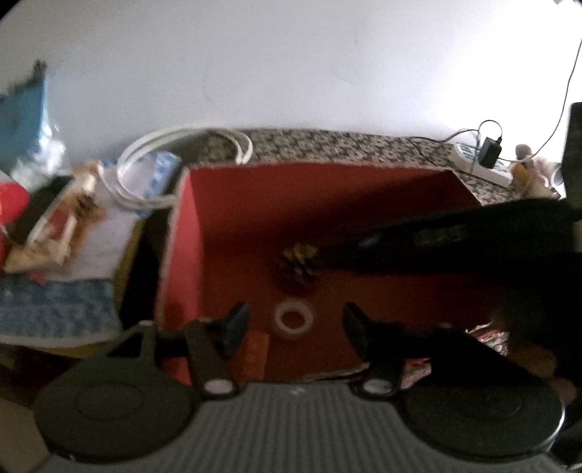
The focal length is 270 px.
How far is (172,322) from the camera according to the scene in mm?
140

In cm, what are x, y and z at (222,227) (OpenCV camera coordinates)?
(-8.0, -1.6, 27.4)

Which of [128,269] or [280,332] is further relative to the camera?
[128,269]

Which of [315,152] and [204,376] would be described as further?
[315,152]

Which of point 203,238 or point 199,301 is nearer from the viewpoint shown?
point 199,301

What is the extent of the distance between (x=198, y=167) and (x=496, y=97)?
0.770 metres

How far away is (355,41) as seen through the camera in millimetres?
419

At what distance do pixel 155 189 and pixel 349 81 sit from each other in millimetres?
436

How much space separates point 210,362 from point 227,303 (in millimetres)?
206

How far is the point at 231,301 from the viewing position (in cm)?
27.2

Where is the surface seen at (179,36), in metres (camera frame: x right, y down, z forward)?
(-0.226, -0.388, 0.360)

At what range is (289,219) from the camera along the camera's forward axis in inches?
11.18

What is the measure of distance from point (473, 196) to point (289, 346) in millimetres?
242

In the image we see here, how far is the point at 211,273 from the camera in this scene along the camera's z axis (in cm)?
28.9

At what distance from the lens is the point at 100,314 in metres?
0.247

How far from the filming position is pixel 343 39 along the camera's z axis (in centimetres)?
41.7

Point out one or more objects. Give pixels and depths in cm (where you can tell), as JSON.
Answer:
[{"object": "white coiled cable", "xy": [181, 145]}, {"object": "patterned cloth", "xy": [327, 147], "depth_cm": 51.5}, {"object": "red box", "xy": [185, 254]}, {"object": "orange block", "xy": [256, 353], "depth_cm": 22.9}, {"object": "pine cone", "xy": [297, 267], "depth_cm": 27.0}, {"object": "power strip", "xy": [482, 171], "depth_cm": 50.4}]

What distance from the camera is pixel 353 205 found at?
0.941 feet
